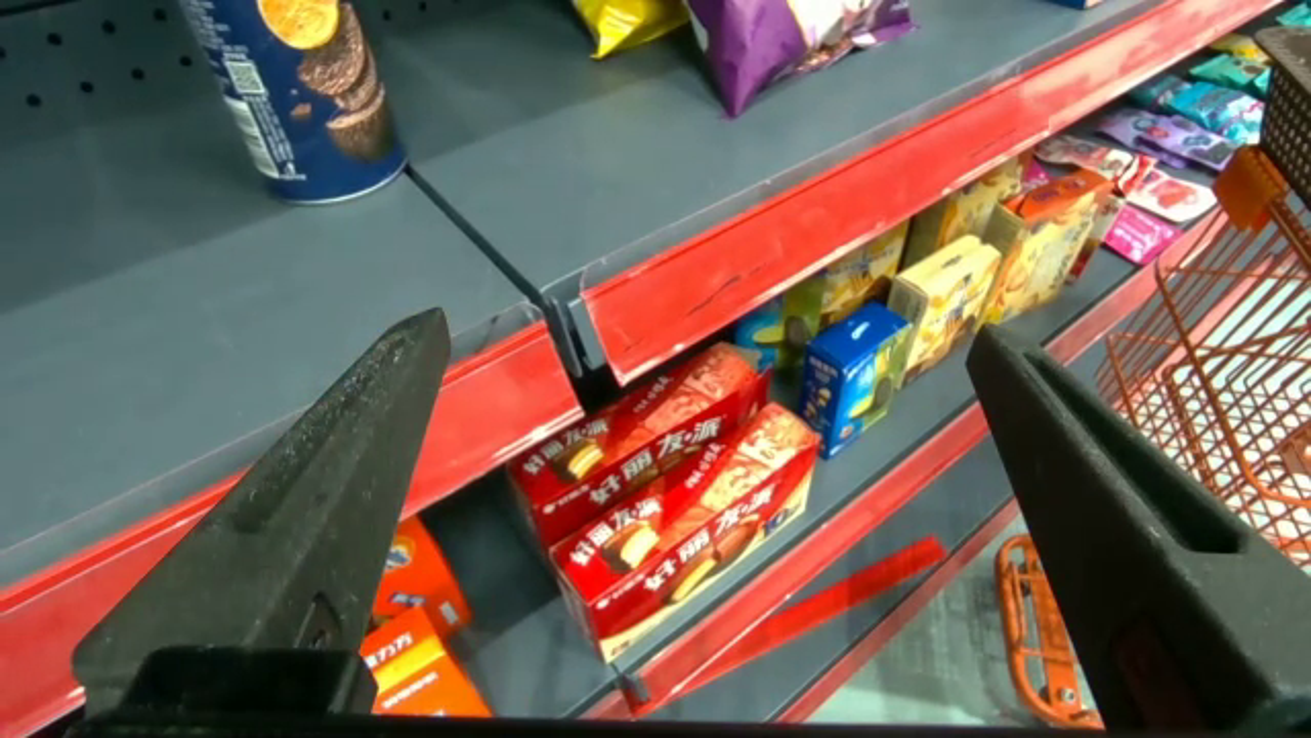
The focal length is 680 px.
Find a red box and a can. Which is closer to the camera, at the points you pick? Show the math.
Red box: pixel (685, 529), depth ≈ 52.1 cm
Can: pixel (289, 52), depth ≈ 25.5 cm
Compare the depths: 25.5 < 52.1
Closer: can
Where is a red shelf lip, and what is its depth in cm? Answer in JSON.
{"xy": [681, 296], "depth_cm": 27.8}
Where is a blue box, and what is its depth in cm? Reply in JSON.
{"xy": [857, 349], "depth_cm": 61.3}
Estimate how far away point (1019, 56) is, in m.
0.376
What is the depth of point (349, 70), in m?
0.274
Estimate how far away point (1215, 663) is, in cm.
6.9
